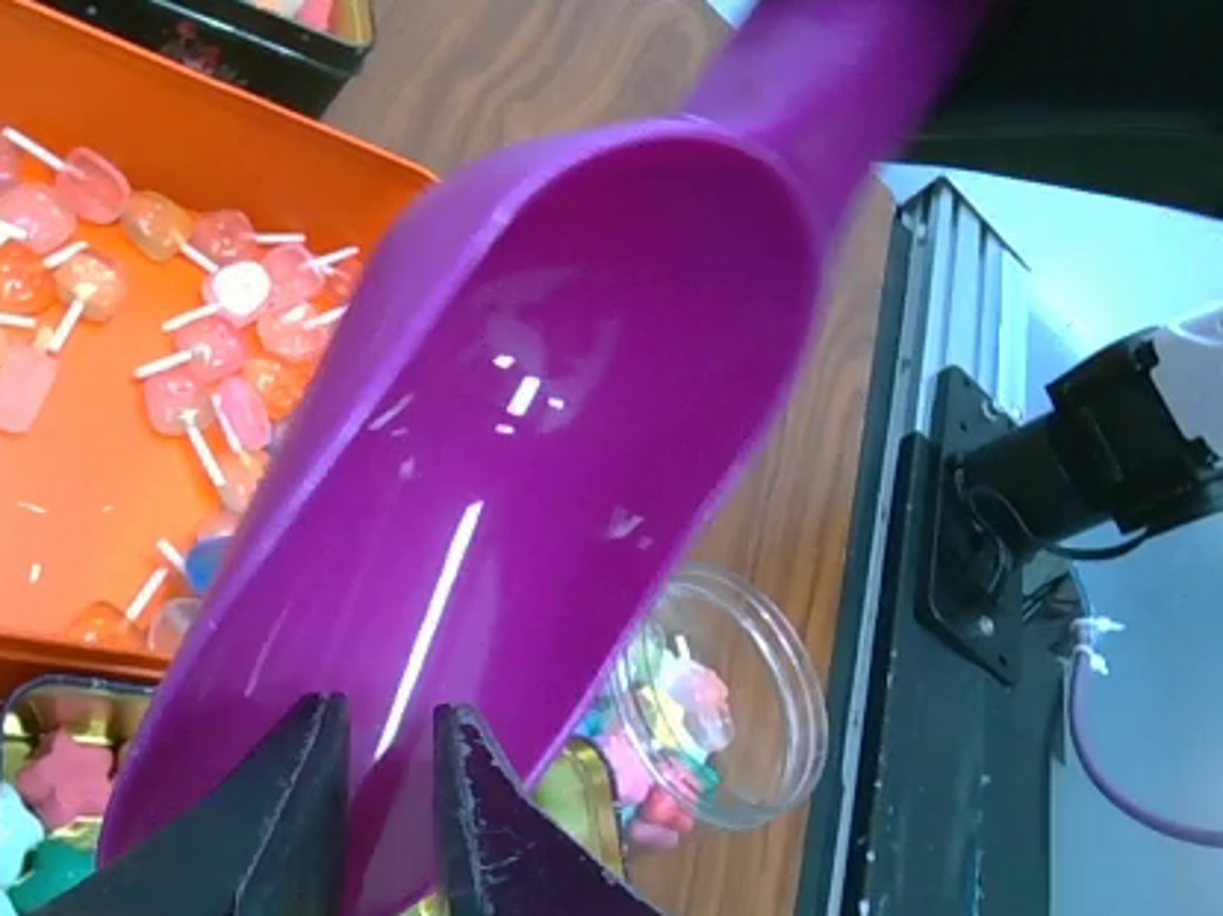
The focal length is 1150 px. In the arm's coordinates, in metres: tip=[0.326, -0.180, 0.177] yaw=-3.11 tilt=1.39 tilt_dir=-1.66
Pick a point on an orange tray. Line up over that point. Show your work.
Orange tray: pixel (69, 502)
Where the gripper would land: (377, 730)
Error right in the picture ≈ -0.011 m
Error up in the picture ≈ 0.111 m
Picture right, in the arm's axes = (cos(yaw), sin(yaw)) = (cos(-3.11), sin(-3.11)) = (-1.000, -0.032)
Picture up, in the arm's axes = (-sin(yaw), cos(yaw)) = (0.032, -1.000)
Move = error right · picture right + error up · picture up = -0.011 · (-1.000, -0.032) + 0.111 · (0.032, -1.000) = (0.015, -0.111) m
Target = tip + move = (0.326, -0.180) + (0.015, -0.111) = (0.341, -0.291) m
Distance to move = √(0.015² + (-0.111)²) = 0.112 m
Lined up to begin with (within 0.02 m)? 0.112 ≥ 0.02, so no
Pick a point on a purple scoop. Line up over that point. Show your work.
Purple scoop: pixel (567, 349)
Where the gripper would land: (377, 730)
Error right in the picture ≈ 0.008 m
Error up in the picture ≈ 0.043 m
Picture right, in the arm's axes = (cos(yaw), sin(yaw)) = (cos(-3.11), sin(-3.11)) = (-1.000, -0.032)
Picture up, in the arm's axes = (-sin(yaw), cos(yaw)) = (0.032, -1.000)
Move = error right · picture right + error up · picture up = 0.008 · (-1.000, -0.032) + 0.043 · (0.032, -1.000) = (-0.007, -0.043) m
Target = tip + move = (0.326, -0.180) + (-0.007, -0.043) = (0.319, -0.223) m
Distance to move = √((-0.007)² + (-0.043)²) = 0.044 m
Lined up to begin with (within 0.02 m)? 0.044 ≥ 0.02, so no
